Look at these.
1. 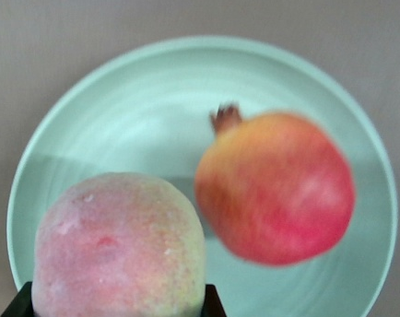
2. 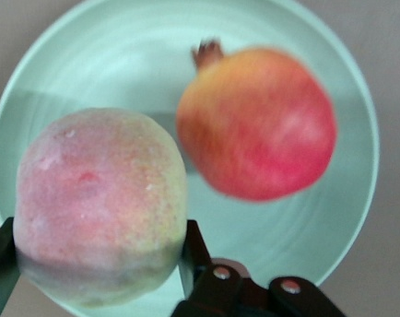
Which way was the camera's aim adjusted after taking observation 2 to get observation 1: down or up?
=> up
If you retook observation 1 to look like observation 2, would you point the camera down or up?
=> down
